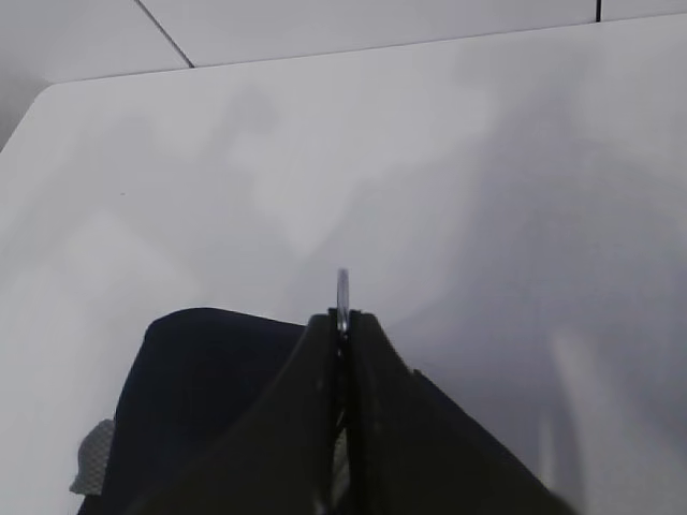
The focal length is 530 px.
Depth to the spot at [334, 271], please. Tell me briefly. The depth is 39.3 cm.
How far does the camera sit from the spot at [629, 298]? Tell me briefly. 30.5 cm or so.
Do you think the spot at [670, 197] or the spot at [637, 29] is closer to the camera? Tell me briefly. Going with the spot at [670, 197].
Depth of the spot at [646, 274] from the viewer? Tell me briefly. The depth is 30.8 cm.
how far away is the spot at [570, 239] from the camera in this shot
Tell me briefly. Approximately 33.5 cm.
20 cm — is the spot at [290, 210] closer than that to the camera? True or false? False
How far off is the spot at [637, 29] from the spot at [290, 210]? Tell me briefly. I'd say 29.8 cm.
